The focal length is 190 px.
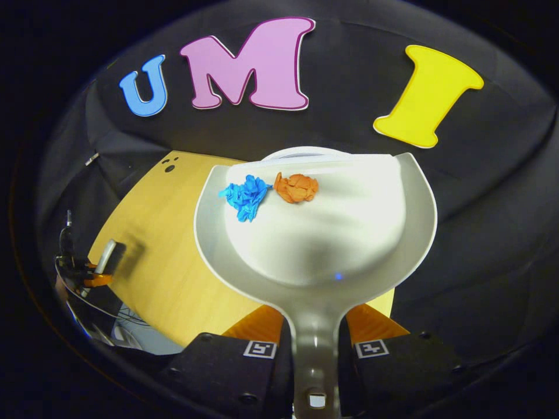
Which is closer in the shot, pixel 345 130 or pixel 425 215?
pixel 425 215

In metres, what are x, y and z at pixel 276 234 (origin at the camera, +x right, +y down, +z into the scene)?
(-0.003, 0.025, 0.164)

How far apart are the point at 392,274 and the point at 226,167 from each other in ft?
0.655

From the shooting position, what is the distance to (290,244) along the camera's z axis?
0.156 meters

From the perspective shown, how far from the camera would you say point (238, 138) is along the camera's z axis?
54.2 centimetres

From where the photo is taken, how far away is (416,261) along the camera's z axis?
92mm

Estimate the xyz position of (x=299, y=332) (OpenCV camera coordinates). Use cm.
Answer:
(0.7, 8.1, 8.6)

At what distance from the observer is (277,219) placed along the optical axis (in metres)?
0.171

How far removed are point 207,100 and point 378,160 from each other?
1.597 ft

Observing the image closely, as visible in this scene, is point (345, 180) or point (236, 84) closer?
point (345, 180)

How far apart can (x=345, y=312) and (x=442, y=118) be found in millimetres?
415

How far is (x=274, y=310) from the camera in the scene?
10.8cm

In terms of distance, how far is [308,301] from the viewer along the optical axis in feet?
0.374

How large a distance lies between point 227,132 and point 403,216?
21.83 inches

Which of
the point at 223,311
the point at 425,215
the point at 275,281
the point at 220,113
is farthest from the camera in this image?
the point at 220,113

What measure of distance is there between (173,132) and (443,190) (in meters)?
0.969

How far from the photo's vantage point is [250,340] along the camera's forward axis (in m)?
0.074

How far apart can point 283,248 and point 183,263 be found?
36.7 cm

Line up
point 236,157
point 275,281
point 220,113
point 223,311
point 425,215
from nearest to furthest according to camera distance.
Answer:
point 425,215 < point 275,281 < point 223,311 < point 220,113 < point 236,157

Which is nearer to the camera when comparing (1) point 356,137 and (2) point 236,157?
(1) point 356,137

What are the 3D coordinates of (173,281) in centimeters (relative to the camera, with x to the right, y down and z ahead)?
(-27.0, 19.1, 37.1)

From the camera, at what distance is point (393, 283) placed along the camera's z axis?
3.65 inches

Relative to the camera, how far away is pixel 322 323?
9.0 centimetres
